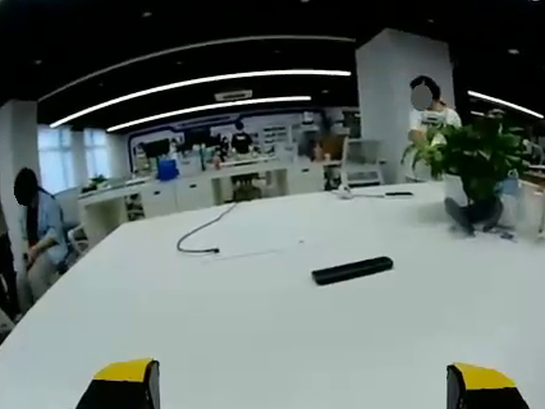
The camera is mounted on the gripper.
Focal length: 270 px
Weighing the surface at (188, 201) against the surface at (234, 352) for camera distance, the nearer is the surface at (234, 352).
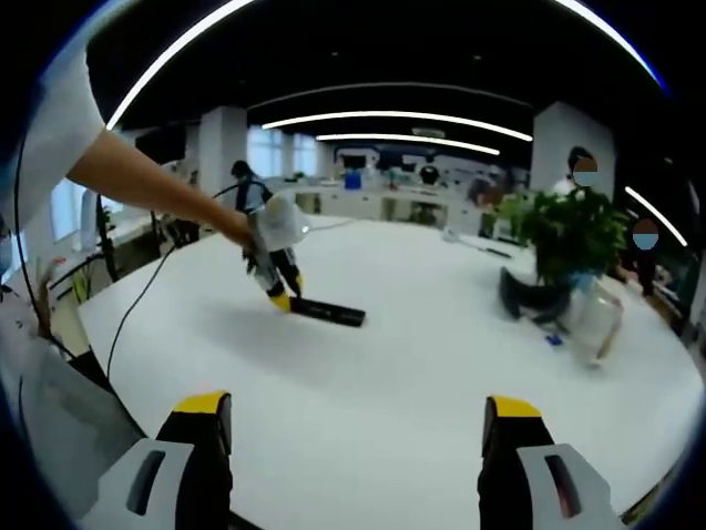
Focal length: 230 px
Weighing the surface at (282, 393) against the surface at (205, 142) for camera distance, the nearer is the surface at (282, 393).
